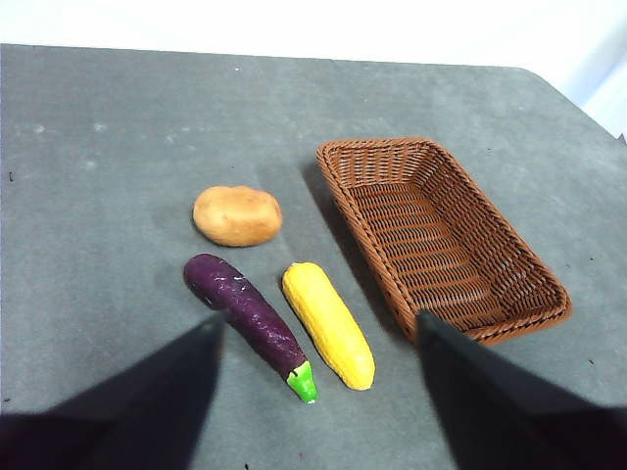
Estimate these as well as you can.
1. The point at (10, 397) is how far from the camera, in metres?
0.327 metres
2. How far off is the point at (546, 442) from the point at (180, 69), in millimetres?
726 millimetres
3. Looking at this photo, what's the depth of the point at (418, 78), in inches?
34.8 inches
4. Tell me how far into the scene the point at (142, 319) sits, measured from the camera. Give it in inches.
15.5 inches
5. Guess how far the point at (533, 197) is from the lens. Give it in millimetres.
691 millimetres
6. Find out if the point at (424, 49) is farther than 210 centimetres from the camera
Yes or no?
no
